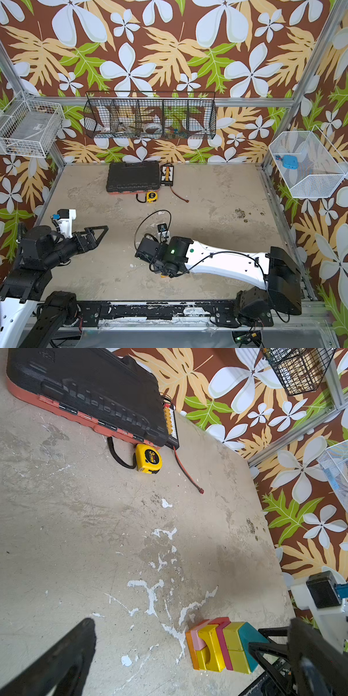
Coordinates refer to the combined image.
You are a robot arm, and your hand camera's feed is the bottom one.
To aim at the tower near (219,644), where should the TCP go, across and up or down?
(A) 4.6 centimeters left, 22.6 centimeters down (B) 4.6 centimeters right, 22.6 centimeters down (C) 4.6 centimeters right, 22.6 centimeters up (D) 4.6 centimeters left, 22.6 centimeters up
B
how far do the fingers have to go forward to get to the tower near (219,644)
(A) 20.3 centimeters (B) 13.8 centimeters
B
